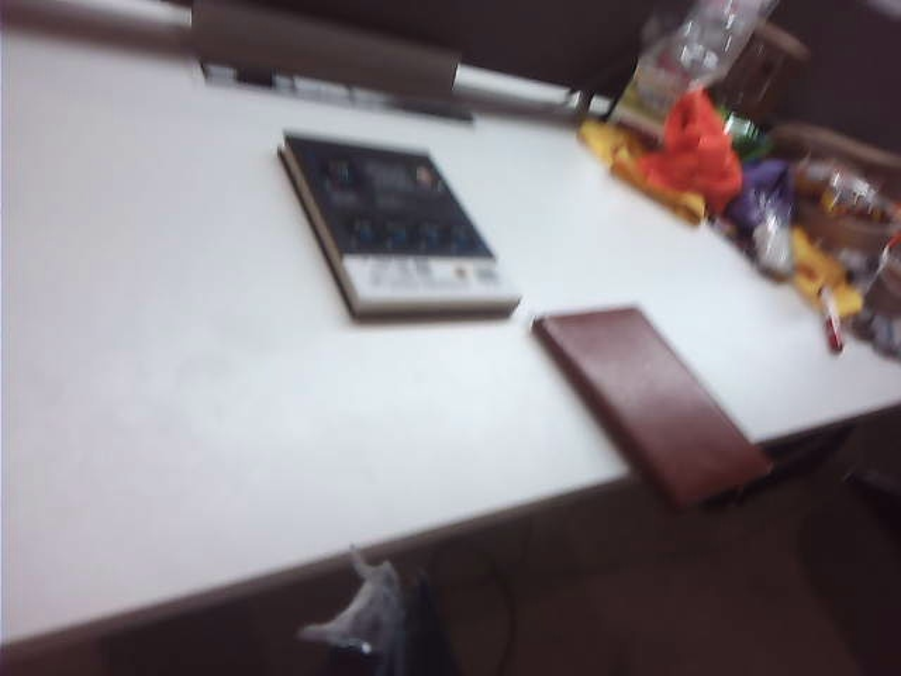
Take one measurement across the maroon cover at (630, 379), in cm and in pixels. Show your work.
Physical size ~ 21.3 cm
Edges: (573, 314), (726, 489)
Size in pixels = sqrt((726 - 573)**2 + (489 - 314)**2) = 232 px
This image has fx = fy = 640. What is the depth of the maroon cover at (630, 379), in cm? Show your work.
Distance = focal length * physical size / size in pixels = 640 * 21.3 / 232 = 58.8 cm
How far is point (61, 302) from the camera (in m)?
0.437
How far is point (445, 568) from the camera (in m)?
1.280
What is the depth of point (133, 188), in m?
0.542
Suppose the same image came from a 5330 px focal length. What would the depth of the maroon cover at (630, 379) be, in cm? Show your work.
Distance = focal length * physical size / size in pixels = 5330 * 21.3 / 232 = 489.3 cm
